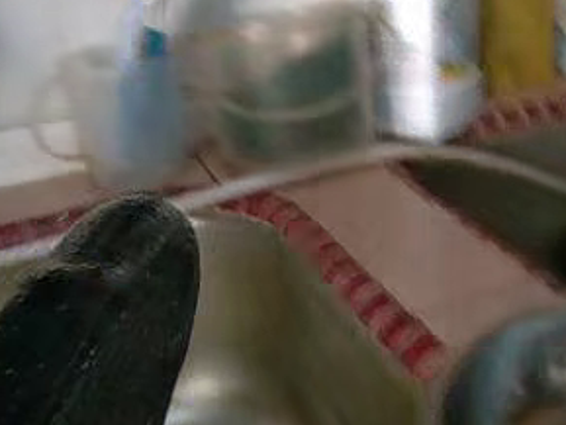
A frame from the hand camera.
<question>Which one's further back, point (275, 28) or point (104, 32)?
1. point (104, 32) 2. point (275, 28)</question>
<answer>1. point (104, 32)</answer>
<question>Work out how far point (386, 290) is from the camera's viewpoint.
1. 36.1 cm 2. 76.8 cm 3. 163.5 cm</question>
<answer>1. 36.1 cm</answer>
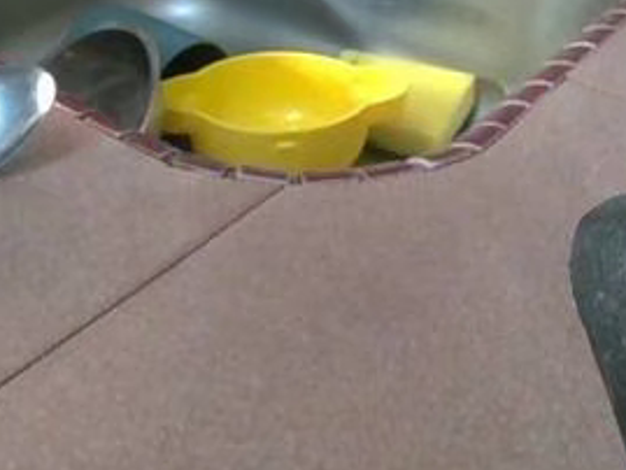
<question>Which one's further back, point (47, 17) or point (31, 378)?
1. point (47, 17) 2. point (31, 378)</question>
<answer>1. point (47, 17)</answer>
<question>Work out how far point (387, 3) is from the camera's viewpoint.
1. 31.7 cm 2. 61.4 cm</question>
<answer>2. 61.4 cm</answer>
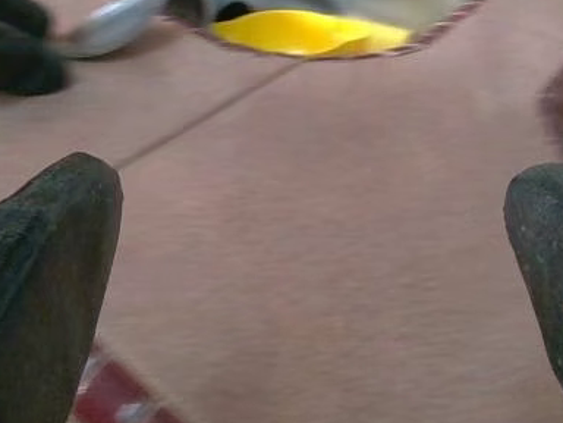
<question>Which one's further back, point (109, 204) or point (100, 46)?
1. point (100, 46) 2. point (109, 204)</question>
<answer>1. point (100, 46)</answer>
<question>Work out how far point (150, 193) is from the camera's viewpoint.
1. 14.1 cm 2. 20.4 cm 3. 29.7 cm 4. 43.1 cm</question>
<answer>2. 20.4 cm</answer>
